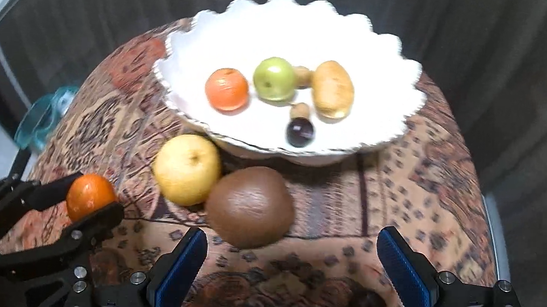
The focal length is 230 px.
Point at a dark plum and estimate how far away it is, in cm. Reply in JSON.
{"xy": [299, 131], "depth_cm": 20.4}
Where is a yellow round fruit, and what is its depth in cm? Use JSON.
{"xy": [186, 170], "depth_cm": 14.6}
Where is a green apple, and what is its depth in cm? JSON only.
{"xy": [274, 79], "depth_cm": 21.8}
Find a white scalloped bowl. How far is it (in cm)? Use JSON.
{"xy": [326, 28], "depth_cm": 29.4}
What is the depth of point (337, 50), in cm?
29.4
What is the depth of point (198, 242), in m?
0.10
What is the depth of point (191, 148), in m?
0.15
